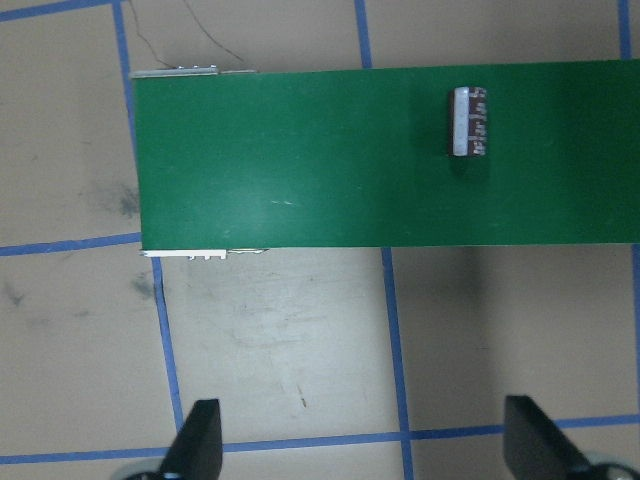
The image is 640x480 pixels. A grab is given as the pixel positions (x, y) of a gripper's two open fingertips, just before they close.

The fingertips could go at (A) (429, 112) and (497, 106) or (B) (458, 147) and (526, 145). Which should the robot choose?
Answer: A

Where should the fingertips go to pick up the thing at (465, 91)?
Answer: [[435, 126], [493, 125]]

